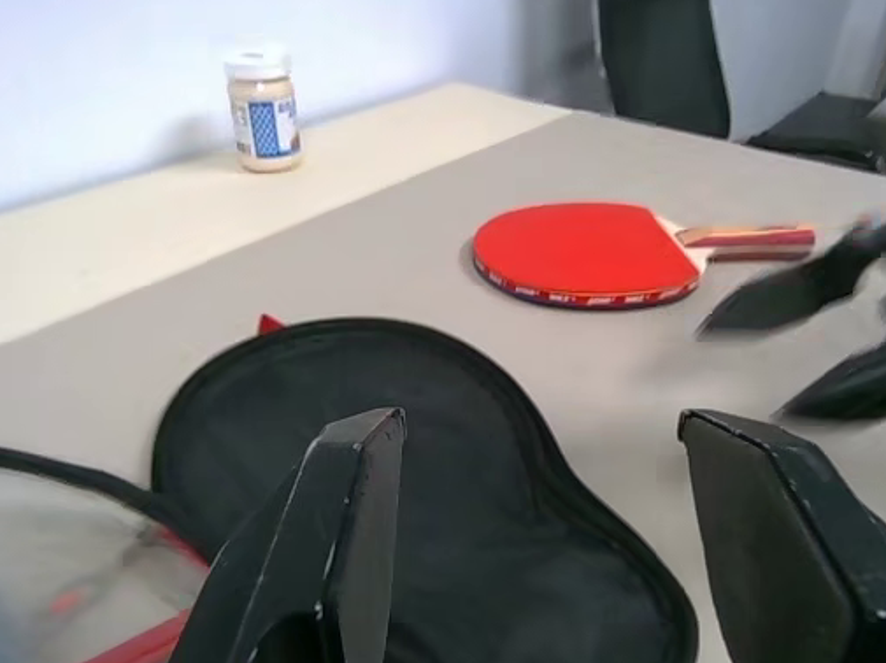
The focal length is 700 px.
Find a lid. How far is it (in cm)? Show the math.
Position in the image: (260, 62)
Opposite edges: (225, 62), (290, 62)
Apparent span = 290 - 225 = 65 px
Physical span ≈ 6.1 cm
Distance = focal length × physical span / apparent span = 700 × 6.1 / 65 = 65.7 cm
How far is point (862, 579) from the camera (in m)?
0.063
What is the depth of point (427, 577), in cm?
27.9
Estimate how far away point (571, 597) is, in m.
0.269
